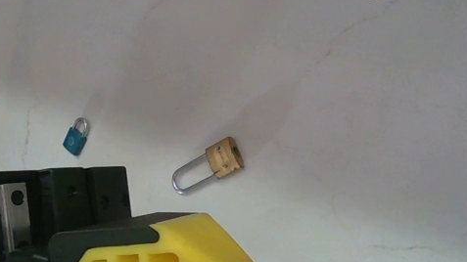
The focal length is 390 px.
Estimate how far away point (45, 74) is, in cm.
47.8
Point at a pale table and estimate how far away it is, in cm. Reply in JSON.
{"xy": [346, 118], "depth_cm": 28.9}
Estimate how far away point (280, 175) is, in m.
0.32
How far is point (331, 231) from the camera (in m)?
0.30
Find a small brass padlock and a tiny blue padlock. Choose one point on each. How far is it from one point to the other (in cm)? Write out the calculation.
Small brass padlock: at (223, 158), depth ≈ 33.2 cm
Tiny blue padlock: at (76, 141), depth ≈ 43.6 cm
Gap across the image ≈ 15.8 cm
Depth gap = 43.6 − 33.2 = 10.4 cm
Total distance = √(gap across the image² + depth gap²) = √(15.8² + 10.4²) = 18.9 cm
